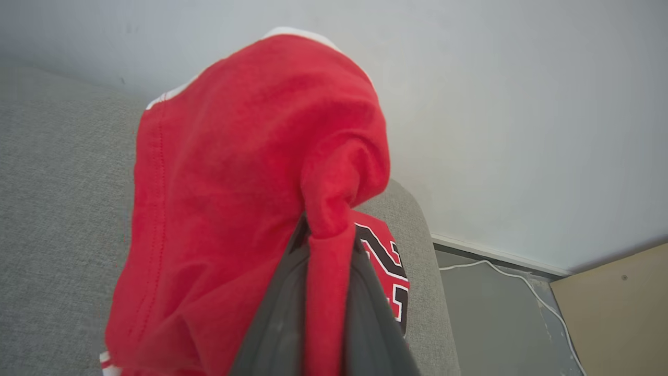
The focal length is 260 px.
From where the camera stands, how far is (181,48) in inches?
14.37

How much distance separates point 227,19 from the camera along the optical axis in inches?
12.89

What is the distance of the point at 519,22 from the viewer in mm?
323

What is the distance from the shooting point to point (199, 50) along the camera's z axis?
364 millimetres

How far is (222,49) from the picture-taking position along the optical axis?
0.36m

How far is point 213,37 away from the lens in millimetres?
346

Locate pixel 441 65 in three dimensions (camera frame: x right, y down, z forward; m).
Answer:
(0.150, -0.201, 0.356)

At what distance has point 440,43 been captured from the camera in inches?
13.11

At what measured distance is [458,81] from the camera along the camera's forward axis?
37.5cm

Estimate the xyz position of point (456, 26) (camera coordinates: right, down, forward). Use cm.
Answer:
(15.6, -23.2, 31.9)

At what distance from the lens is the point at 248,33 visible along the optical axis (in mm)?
340
